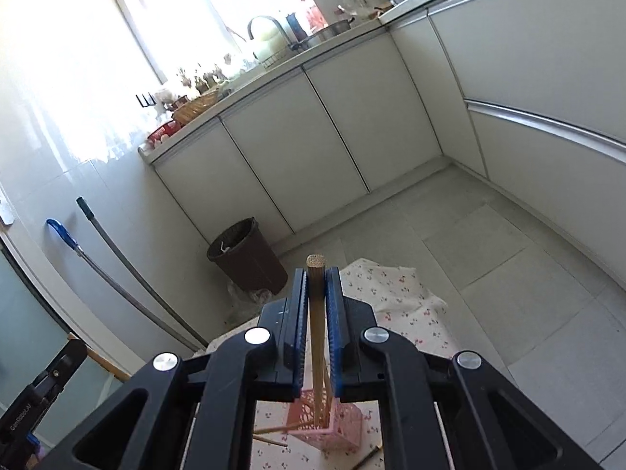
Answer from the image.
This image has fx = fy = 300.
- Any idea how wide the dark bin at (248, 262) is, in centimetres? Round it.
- Around 21 centimetres.
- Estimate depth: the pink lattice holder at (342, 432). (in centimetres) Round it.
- Around 31 centimetres.
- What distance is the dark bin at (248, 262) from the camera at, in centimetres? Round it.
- Around 114 centimetres.
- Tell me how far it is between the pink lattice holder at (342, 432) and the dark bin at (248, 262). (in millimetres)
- Around 883 millimetres.
